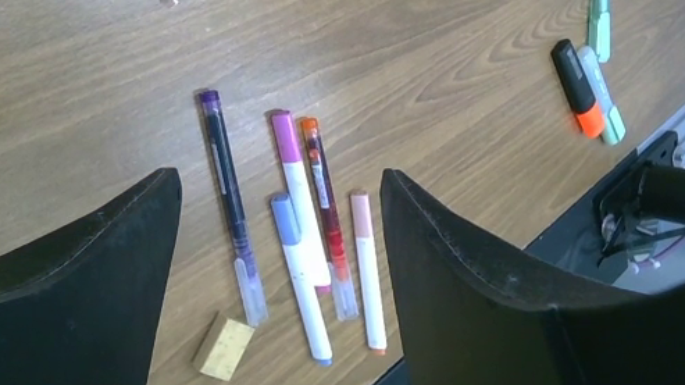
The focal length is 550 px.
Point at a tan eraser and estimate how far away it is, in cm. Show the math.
Position in the image: (224, 348)
Edges: (208, 376), (236, 320)
Size in pixels = sqrt((236 - 208)**2 + (376 - 320)**2) = 63 px
Actual size ~ 3.4 cm
Depth = focal length * actual size / size in pixels = 550 * 3.4 / 63 = 29.7 cm
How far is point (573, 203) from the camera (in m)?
0.549
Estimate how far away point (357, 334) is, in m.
0.385
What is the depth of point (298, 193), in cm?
33.4
